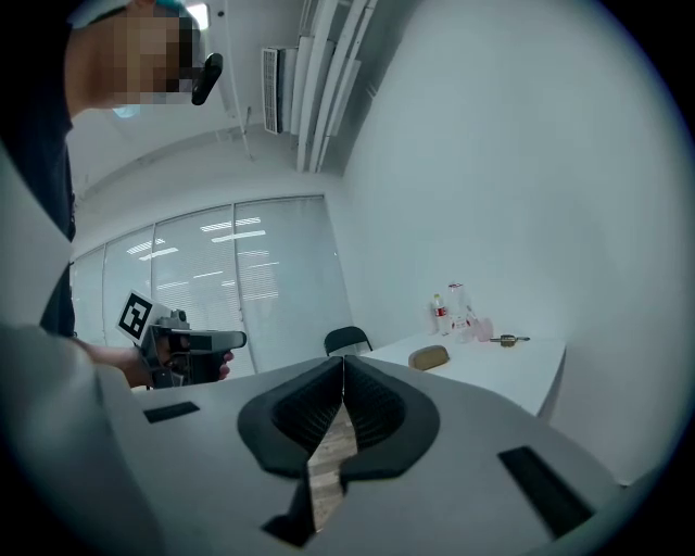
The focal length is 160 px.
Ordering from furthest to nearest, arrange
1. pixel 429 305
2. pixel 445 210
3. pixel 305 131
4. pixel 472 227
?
pixel 305 131 > pixel 429 305 > pixel 445 210 > pixel 472 227

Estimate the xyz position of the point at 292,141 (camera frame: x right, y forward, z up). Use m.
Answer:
(-0.787, 1.913, 1.925)

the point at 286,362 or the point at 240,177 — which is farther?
the point at 240,177

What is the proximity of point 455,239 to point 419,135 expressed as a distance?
676 millimetres

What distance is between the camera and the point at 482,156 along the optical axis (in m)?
0.491

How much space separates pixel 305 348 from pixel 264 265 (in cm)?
96.2

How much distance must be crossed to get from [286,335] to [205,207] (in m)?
1.747

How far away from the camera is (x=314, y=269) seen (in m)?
1.763

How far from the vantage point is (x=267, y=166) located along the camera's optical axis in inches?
71.41

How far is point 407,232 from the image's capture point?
108.3 centimetres

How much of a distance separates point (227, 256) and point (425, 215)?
1.862 m

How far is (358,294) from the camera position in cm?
182.0

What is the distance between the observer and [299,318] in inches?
63.83

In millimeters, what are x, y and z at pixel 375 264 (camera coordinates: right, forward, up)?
(272, 1590, 108)

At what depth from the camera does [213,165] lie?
160.8 centimetres

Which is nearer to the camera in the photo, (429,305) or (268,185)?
(429,305)

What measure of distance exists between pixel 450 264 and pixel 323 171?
2.032 metres

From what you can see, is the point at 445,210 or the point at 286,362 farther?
the point at 286,362

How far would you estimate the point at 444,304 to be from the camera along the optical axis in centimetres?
86.2

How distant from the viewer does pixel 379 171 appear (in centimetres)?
124.9

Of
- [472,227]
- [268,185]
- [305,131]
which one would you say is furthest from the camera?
[268,185]

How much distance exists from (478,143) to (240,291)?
2.095m

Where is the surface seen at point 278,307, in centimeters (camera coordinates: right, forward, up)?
(-70.2, 158.7, -33.1)
